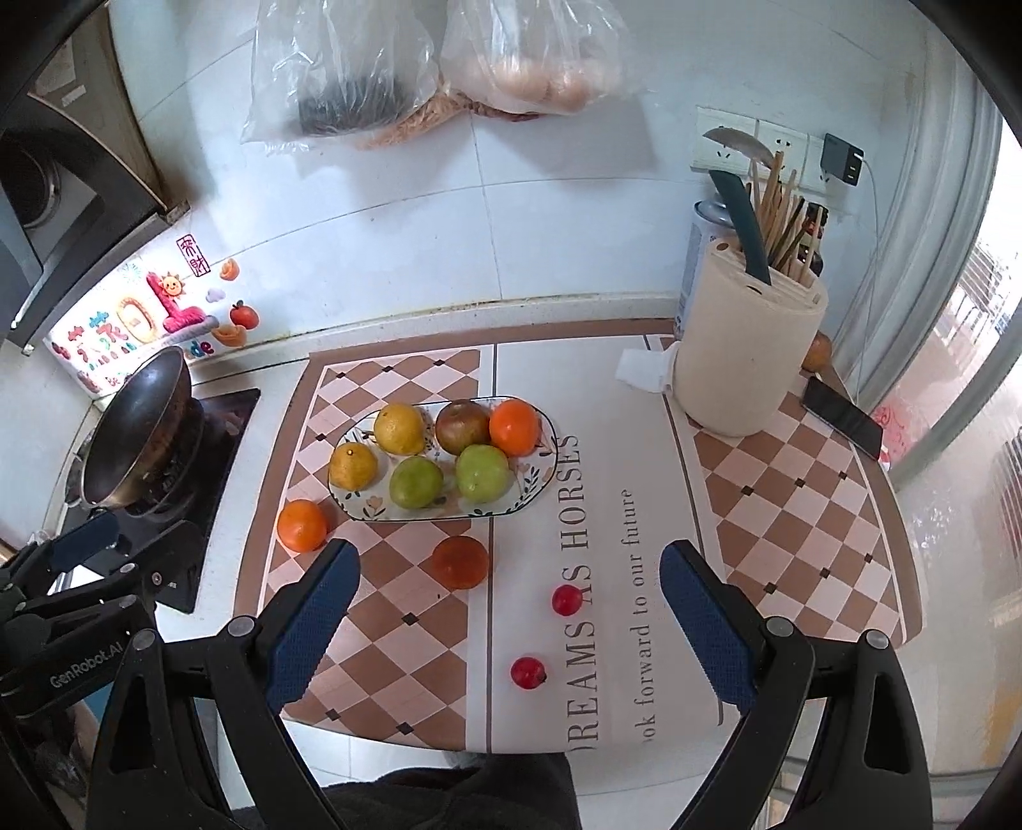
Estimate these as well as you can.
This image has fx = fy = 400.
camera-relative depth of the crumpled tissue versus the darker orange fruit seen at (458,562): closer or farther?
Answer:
farther
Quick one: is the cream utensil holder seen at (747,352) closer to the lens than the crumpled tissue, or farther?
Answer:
closer
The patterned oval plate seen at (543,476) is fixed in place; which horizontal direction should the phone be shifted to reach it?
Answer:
left
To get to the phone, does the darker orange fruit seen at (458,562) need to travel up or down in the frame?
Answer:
up
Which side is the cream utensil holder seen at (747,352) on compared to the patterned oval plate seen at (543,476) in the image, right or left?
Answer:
right
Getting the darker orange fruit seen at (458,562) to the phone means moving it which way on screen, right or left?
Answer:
right
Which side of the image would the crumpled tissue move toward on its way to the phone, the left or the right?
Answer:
right
